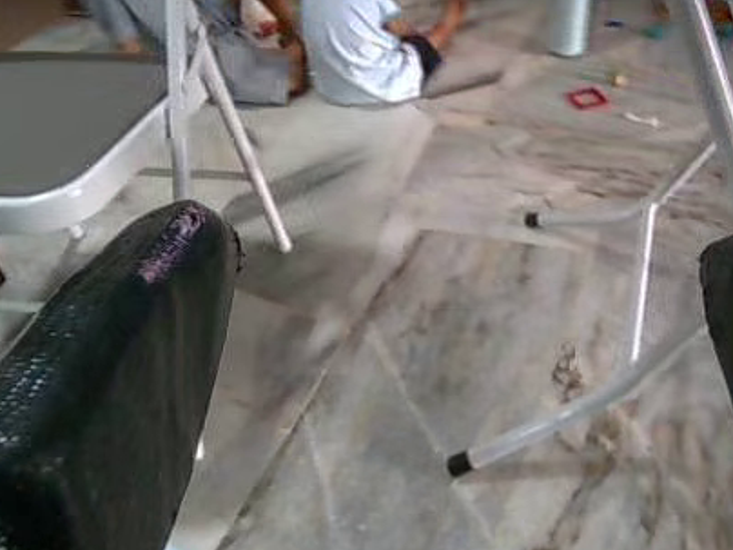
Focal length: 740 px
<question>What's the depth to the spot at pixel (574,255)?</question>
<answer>120.5 cm</answer>
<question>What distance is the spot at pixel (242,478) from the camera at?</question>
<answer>99.0 cm</answer>
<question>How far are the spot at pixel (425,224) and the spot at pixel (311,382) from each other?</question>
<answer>38.1 cm</answer>
